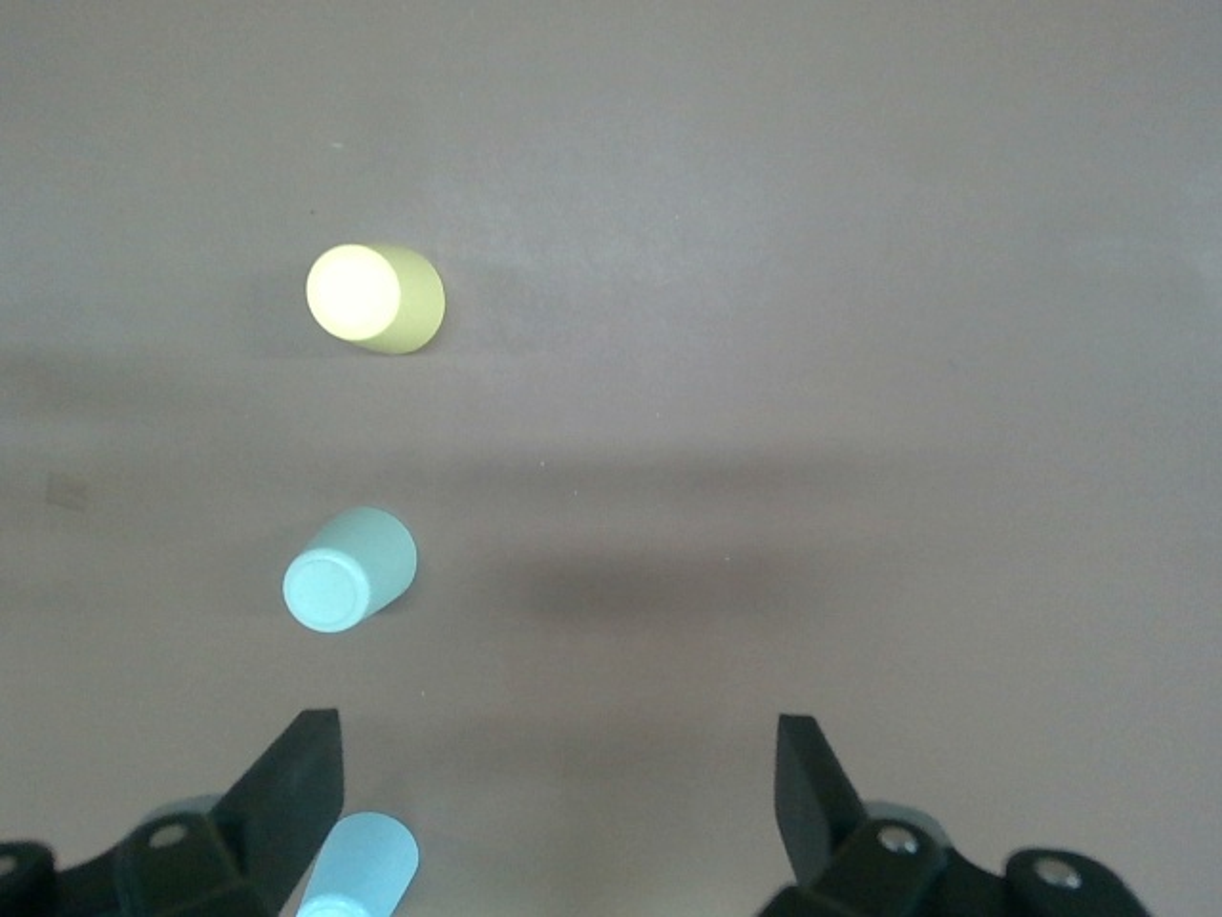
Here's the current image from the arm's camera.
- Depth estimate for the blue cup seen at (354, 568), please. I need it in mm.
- I'd estimate 467 millimetres.
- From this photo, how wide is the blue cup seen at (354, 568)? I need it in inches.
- About 2.6 inches.
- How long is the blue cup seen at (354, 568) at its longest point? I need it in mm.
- I'd guess 98 millimetres.
